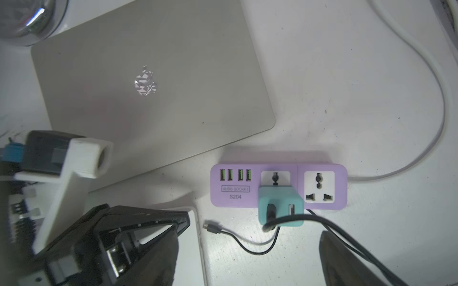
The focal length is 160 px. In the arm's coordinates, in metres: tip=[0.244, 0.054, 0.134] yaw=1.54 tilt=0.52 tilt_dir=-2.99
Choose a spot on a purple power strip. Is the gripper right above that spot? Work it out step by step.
Purple power strip: pixel (235, 184)
Spot straight below the gripper: (243, 198)
Offset right in the image: about -0.008 m
Offset up in the image: about 0.014 m
Image right, in the arm's axes = (cos(yaw), sin(yaw)) = (cos(1.54), sin(1.54)) = (0.031, 1.000)
Image up, in the arm's axes = (-sin(yaw), cos(yaw)) = (-1.000, 0.031)
Move = offset right * image right + offset up * image up = -0.008 * (0.031, 1.000) + 0.014 * (-1.000, 0.031) = (-0.014, -0.008) m
New position = tip + move = (0.244, 0.054) + (-0.014, -0.008) = (0.230, 0.046) m
Distance to move = sqrt((-0.014)^2 + (-0.008)^2) = 0.016 m
Lined up (within 0.02 m)? 0.016 < 0.02, so yes
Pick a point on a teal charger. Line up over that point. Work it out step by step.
Teal charger: pixel (280, 206)
Spot straight below the gripper: (243, 198)
Offset right in the image: about 0.034 m
Offset up in the image: about 0.005 m, after correcting for the viewing angle (in raw pixels, the point is below the landing spot)
Image right, in the arm's axes = (cos(yaw), sin(yaw)) = (cos(1.54), sin(1.54)) = (0.031, 1.000)
Image up, in the arm's axes = (-sin(yaw), cos(yaw)) = (-1.000, 0.031)
Move = offset right * image right + offset up * image up = 0.034 * (0.031, 1.000) + 0.005 * (-1.000, 0.031) = (-0.004, 0.034) m
New position = tip + move = (0.244, 0.054) + (-0.004, 0.034) = (0.240, 0.088) m
Distance to move = sqrt((-0.004)^2 + 0.034^2) = 0.034 m
Lined up already (within 0.02 m)? 0.034 >= 0.02, so no
